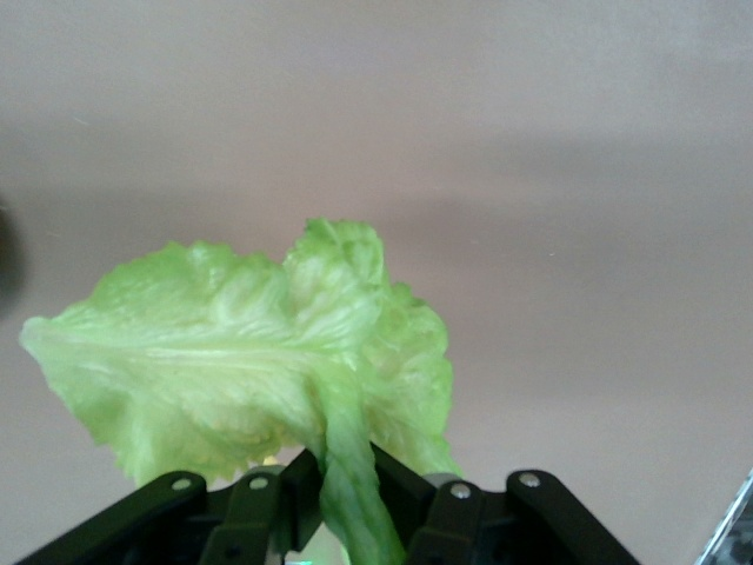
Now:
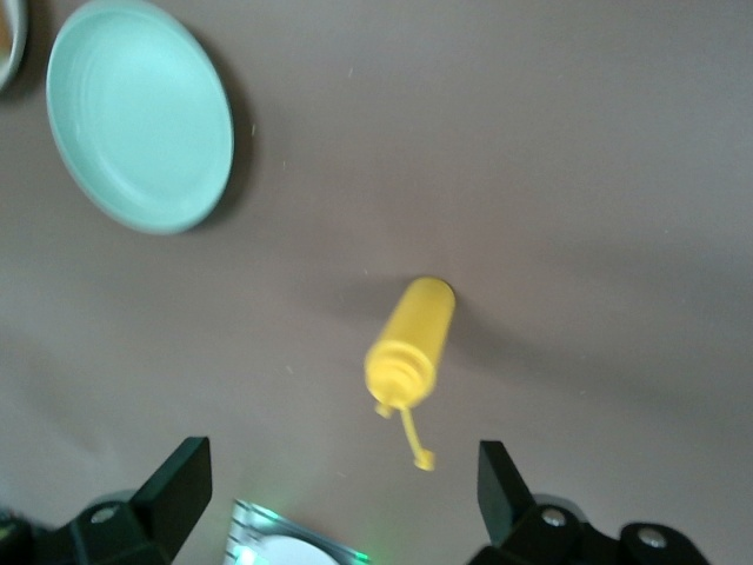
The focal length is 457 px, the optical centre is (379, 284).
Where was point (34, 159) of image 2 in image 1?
out of view
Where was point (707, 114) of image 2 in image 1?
[423, 71]
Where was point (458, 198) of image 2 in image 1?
[239, 211]
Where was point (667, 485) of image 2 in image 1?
[521, 392]
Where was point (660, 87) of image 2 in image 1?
[375, 56]
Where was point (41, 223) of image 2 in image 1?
out of view
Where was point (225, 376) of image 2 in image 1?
[90, 458]
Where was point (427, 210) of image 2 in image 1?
[215, 231]
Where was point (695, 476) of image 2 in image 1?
[538, 375]
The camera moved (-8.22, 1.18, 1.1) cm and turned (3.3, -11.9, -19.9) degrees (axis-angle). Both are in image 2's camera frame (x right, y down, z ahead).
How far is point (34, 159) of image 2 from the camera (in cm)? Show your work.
Match in image 1: out of view, so can't triangulate
Depth ≈ 50.8 cm
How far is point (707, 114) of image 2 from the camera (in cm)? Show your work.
Match in image 1: (423, 71)
Lens distortion: small
Corrected for the turn = (423, 71) rotated by (-3.3, 11.9, 19.9) degrees = (587, 135)
Disparity in x = 587 - 707 = -120 px
Pixels from centre = 587 - 379 = 208 px
Depth = (focal length * move right - pixels from centre * move ahead) / disparity = (457 * (-8.22) - 208 * 1.1) / (-120) = (-3756.54 - 228.8) / (-120) = -3985.34 / (-120) = 33.2 cm
